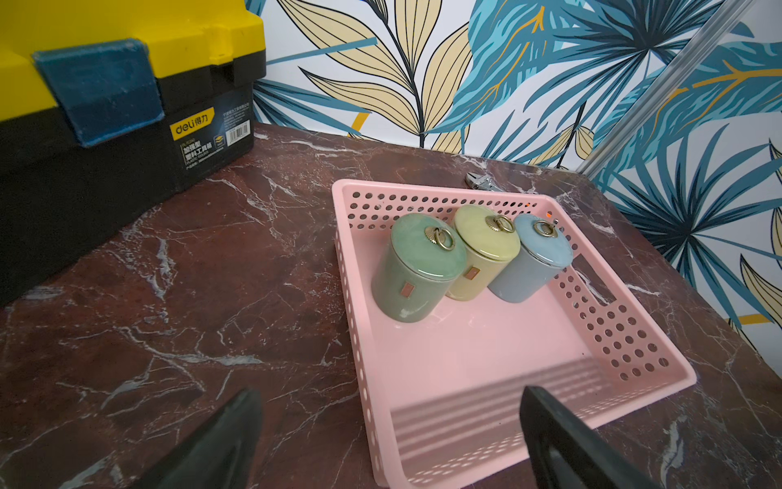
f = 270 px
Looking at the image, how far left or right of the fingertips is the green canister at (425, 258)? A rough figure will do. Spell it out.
Right by three centimetres.
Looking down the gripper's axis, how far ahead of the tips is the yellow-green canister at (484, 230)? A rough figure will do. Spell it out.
Twenty-one centimetres.
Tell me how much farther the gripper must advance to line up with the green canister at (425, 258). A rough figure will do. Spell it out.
Fifteen centimetres.
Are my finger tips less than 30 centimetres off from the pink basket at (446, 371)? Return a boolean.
True
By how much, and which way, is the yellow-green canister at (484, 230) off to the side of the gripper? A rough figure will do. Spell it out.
Right by ten centimetres.
